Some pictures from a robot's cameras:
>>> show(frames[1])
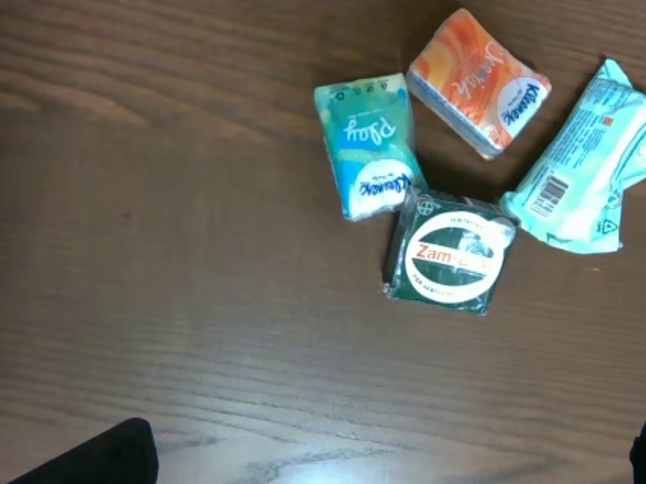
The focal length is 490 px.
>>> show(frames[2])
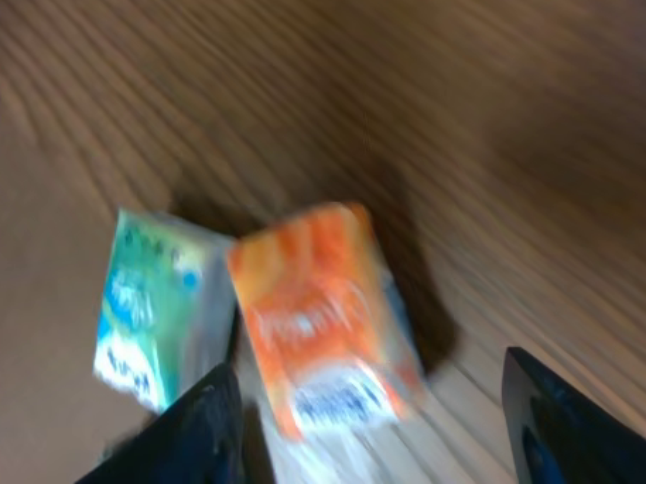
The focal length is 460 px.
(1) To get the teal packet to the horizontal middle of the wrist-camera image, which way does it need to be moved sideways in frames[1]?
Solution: Left
